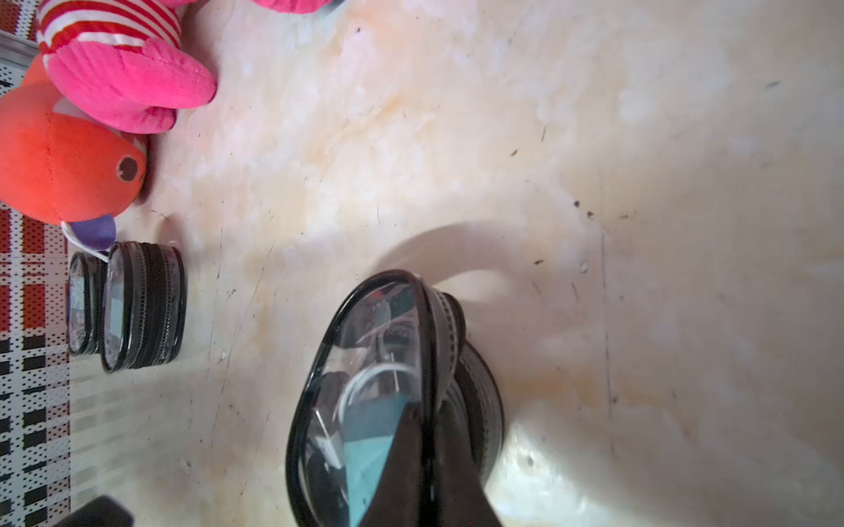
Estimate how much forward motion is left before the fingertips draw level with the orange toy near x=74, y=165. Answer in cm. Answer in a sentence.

The along-axis distance from the fingertips to the orange toy near x=74, y=165 works out to 17.9 cm.

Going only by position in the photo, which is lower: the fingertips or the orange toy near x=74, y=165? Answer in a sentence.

In the photo, the fingertips appear lower than the orange toy near x=74, y=165.

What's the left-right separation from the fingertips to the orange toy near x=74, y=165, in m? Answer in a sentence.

Centering the tool tip on the orange toy near x=74, y=165 calls for a sideways translation of 0.284 m left.

